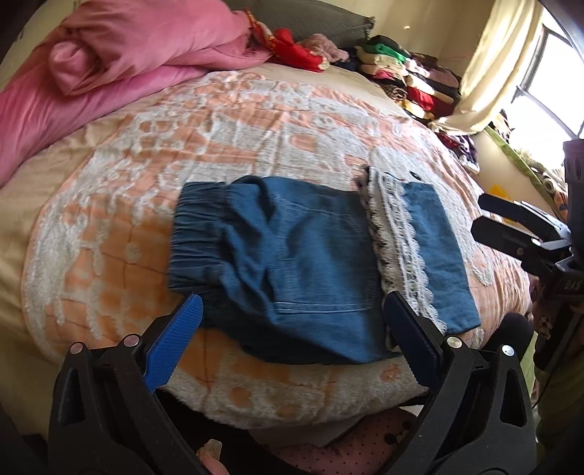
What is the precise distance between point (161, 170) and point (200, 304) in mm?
200

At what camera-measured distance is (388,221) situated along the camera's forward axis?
22.0 centimetres

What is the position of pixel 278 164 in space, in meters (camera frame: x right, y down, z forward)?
(-0.016, -0.088, 0.282)

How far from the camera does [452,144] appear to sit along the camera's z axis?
1264 millimetres

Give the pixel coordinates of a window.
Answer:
(548, 73)

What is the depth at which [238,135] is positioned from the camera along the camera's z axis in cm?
30.4

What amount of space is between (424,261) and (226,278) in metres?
0.215

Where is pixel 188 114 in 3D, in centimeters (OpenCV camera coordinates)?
(-16.7, -19.2, 30.2)

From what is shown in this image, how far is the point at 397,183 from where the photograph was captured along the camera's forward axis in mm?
259

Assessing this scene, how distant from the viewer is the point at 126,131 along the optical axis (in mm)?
255

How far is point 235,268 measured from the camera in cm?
13.6

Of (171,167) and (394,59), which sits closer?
(171,167)

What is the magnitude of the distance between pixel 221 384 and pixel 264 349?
5.0 cm

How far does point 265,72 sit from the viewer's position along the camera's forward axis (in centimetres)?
67.2

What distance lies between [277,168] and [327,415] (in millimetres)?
288

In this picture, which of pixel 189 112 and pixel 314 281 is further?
pixel 189 112

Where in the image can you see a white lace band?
(404,252)

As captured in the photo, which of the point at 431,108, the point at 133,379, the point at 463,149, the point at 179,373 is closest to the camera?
the point at 133,379

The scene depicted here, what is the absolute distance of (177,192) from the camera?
20.4 cm
